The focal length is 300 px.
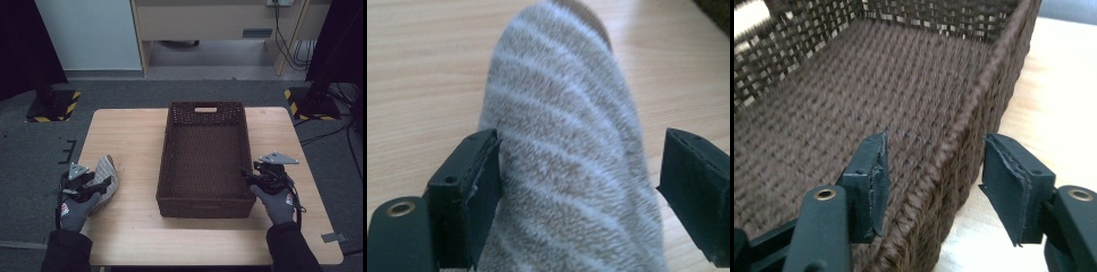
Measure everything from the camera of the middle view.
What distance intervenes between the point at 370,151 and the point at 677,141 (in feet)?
0.547

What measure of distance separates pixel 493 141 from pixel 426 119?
11.5 cm

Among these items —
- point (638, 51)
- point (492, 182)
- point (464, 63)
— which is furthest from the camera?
point (638, 51)

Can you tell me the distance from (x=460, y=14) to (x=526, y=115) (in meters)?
0.205

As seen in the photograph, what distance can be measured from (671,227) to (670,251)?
0.041 ft

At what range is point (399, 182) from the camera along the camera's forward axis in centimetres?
16.4

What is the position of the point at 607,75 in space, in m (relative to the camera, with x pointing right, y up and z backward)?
(0.023, 0.024, -0.116)

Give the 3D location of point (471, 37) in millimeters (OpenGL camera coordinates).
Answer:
(-63, 80, -242)

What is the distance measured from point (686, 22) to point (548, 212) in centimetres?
25.7

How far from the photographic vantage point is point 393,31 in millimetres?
241

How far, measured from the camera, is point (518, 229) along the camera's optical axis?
0.292 feet

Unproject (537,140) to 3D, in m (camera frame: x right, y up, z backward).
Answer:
(-0.004, -0.001, -0.097)

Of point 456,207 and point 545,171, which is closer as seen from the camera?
point 456,207

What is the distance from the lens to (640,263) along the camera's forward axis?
0.280 ft

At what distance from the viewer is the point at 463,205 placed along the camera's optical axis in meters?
0.068

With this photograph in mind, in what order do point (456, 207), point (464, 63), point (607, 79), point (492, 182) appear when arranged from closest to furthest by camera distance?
point (456, 207) < point (492, 182) < point (607, 79) < point (464, 63)

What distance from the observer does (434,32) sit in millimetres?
243

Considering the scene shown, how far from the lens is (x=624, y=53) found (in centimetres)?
24.2

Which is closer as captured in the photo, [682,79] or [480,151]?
[480,151]

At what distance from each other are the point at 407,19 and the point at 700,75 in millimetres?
246

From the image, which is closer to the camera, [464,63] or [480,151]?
[480,151]

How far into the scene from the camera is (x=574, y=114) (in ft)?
0.355

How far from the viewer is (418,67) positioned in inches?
8.57
